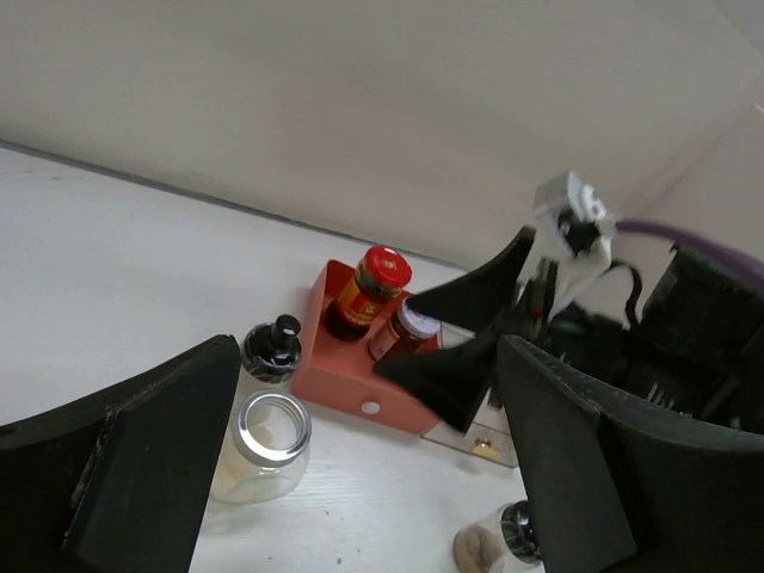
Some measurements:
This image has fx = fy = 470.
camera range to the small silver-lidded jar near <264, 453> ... 15 in
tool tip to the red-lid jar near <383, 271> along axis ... 12 in
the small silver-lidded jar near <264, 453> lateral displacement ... Left 4 in
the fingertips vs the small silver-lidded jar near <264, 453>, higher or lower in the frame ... Higher
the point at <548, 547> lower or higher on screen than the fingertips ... Lower
